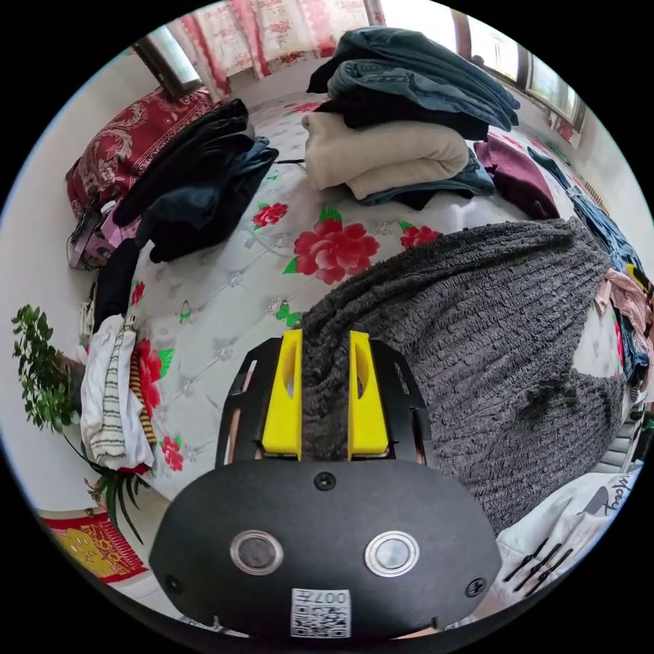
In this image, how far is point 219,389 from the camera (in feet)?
1.029

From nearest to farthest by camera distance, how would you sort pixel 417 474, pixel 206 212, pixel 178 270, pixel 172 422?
pixel 417 474 → pixel 206 212 → pixel 172 422 → pixel 178 270

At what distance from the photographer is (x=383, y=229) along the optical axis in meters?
0.331

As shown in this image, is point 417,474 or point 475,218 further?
point 475,218

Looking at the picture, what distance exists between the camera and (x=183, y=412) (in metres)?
0.316

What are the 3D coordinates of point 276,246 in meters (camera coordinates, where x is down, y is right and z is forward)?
(-0.175, -0.106, 0.363)

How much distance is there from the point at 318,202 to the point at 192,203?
263 millimetres

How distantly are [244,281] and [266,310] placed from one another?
9.0 cm

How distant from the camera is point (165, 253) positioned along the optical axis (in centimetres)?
38.5

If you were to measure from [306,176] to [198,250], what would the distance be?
34.5cm

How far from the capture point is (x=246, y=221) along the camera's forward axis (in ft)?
1.312

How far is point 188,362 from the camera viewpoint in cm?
33.8

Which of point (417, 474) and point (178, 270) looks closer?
point (417, 474)

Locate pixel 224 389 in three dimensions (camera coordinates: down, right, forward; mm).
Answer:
(105, -191, 312)

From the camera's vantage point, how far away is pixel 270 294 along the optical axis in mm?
338

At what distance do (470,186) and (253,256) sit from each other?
0.536 m

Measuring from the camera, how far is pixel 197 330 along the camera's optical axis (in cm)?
35.1

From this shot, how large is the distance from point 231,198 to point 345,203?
0.257 metres

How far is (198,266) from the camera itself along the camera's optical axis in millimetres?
394

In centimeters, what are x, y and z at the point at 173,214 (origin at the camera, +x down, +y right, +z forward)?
(-21.2, -28.0, 23.7)

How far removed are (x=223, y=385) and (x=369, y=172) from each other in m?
0.467

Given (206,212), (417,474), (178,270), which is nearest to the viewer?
(417,474)

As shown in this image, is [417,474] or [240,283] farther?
[240,283]
